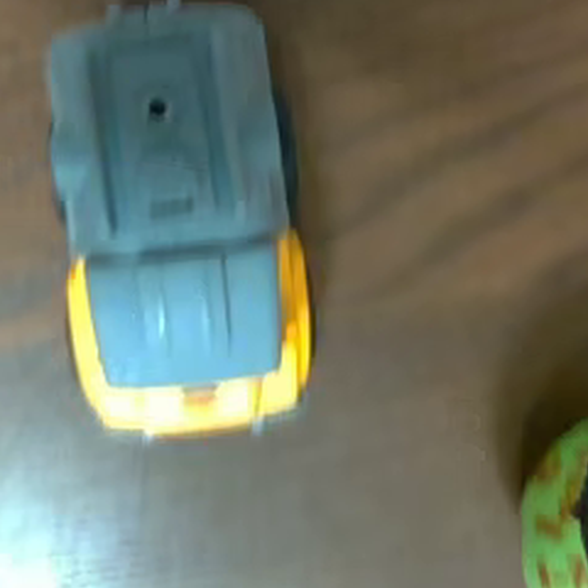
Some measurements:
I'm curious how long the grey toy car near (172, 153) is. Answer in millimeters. Around 99 mm long.
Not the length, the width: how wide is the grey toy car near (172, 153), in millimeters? I'd say 49 mm.
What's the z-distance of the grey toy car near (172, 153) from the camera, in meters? Somewhere near 0.162 m.
